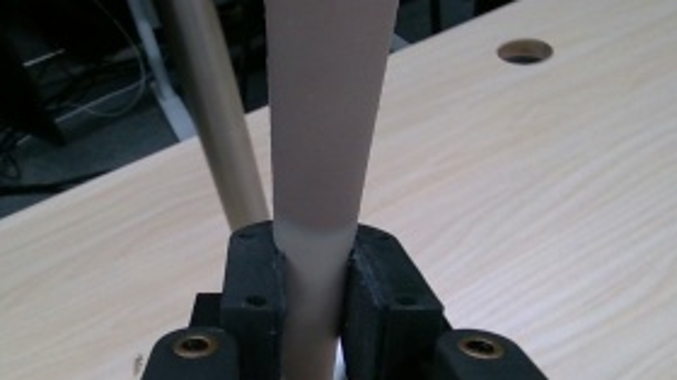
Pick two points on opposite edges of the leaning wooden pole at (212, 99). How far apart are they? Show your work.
Real span ≈ 1.8 cm
Opposite edges: (189, 107), (238, 92)
Span in the image = √((238 − 189)² + (107 − 92)²) = 51 px
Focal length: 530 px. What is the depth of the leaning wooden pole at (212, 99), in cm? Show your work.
Distance from the camera = focal length × real span ÷ span in the image = 530 × 1.8 ÷ 51 = 18.7 cm
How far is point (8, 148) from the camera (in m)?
1.793
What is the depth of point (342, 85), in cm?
7.3
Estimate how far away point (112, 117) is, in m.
1.850
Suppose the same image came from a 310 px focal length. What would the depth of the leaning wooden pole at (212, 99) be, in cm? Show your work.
Distance from the camera = focal length × real span ÷ span in the image = 310 × 1.8 ÷ 51 = 10.9 cm
